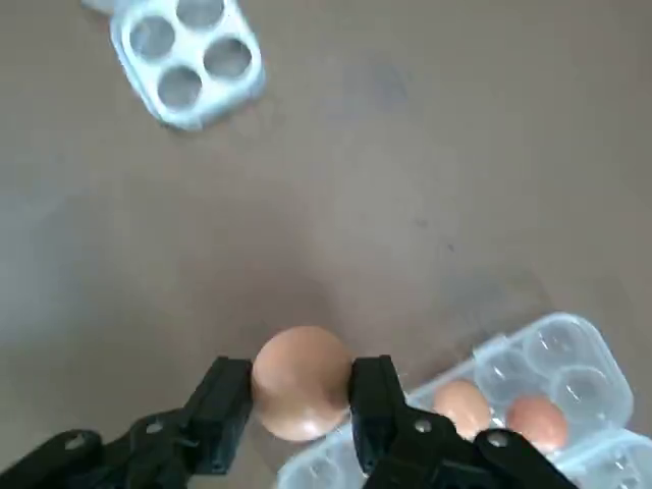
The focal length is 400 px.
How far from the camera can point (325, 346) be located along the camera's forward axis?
0.134m

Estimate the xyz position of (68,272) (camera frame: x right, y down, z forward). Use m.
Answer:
(-0.240, 0.022, 0.361)

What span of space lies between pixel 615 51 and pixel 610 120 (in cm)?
5.9

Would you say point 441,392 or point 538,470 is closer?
point 538,470

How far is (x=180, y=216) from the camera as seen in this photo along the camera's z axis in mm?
357

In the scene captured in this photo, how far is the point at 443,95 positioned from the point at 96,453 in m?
0.352

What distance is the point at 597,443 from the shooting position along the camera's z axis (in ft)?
1.072

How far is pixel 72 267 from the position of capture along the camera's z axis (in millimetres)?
360

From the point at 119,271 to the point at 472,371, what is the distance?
32.7cm

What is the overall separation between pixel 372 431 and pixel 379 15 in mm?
351

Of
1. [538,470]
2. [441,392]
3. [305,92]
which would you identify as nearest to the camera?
[538,470]

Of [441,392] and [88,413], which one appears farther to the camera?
[88,413]

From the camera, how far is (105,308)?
0.362 m

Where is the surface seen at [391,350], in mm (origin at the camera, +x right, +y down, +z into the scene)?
(57, 94, 361)

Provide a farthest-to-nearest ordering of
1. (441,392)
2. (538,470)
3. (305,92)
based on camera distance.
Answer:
1. (305,92)
2. (441,392)
3. (538,470)

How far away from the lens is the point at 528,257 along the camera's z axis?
354mm

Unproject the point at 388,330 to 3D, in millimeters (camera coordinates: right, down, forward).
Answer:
(54, 75, 360)

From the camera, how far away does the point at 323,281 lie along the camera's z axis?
1.176 ft

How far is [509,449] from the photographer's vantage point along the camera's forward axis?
0.288 ft

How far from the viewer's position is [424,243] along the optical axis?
35.5 cm

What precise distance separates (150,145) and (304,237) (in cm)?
16.2

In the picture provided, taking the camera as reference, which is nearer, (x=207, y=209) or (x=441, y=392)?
(x=441, y=392)

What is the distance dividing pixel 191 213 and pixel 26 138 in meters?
0.164
